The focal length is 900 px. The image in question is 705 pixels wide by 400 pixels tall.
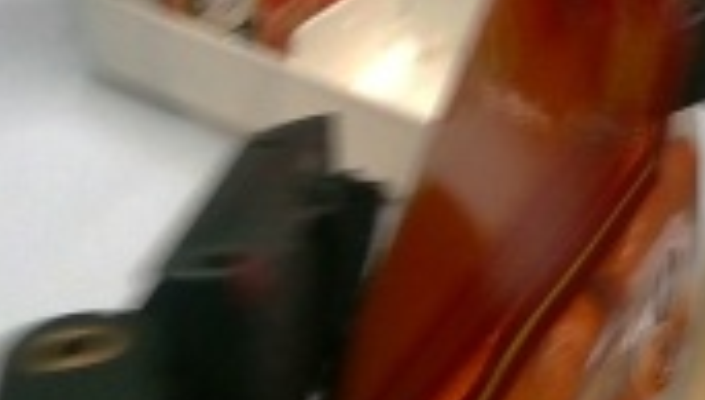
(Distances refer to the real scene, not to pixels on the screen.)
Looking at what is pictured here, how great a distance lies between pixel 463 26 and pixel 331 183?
0.39 meters

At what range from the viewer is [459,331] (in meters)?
0.09

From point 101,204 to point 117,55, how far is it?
0.08m

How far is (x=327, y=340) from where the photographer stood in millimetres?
92

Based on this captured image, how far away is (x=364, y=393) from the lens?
9.1 centimetres

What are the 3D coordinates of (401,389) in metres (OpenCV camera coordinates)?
(0.005, 0.019, 0.091)

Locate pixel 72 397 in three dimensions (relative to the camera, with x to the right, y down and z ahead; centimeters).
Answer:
(-1.9, 1.4, 6.7)

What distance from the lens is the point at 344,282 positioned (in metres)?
0.09

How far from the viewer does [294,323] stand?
3.28 inches

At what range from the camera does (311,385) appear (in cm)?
9.0

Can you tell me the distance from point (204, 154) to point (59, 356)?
328 mm

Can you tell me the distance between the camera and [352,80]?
0.44 metres

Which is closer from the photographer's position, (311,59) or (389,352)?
(389,352)

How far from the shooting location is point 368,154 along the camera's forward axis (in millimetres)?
374

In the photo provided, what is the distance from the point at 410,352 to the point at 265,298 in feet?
0.07

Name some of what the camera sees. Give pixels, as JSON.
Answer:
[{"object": "bag", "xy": [566, 208]}]
